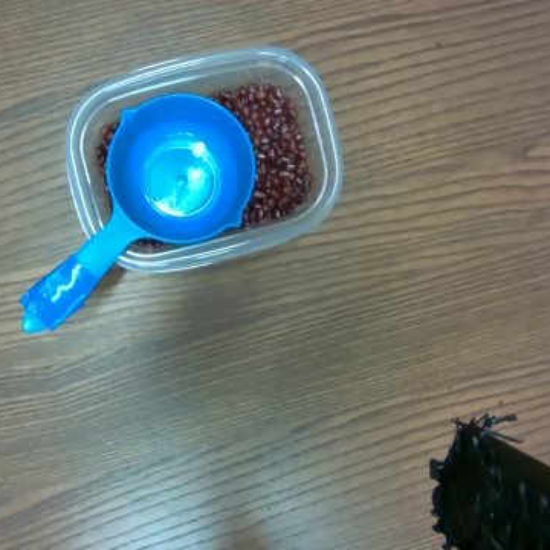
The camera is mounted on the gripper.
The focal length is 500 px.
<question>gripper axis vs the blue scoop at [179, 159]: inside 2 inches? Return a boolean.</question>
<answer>True</answer>
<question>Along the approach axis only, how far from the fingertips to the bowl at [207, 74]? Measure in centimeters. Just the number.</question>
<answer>25.0</answer>
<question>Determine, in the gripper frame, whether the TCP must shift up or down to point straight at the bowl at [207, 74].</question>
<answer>up</answer>
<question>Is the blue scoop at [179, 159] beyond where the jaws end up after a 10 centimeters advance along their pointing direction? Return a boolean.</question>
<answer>True</answer>
